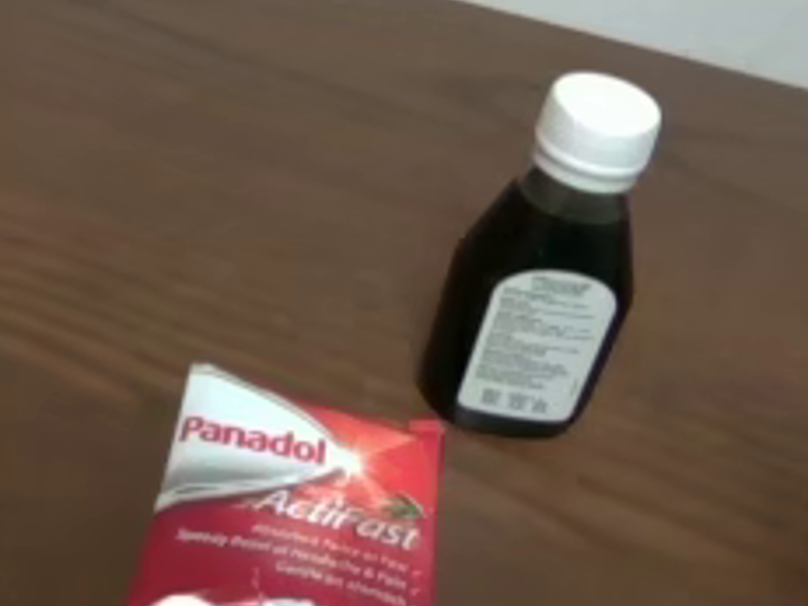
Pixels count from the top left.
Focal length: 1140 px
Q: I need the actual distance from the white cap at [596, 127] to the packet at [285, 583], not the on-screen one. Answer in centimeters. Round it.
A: 14 cm
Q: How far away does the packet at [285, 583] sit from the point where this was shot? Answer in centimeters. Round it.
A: 25 cm
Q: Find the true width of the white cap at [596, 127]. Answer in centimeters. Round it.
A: 3 cm
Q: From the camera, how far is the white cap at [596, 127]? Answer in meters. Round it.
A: 0.29 m
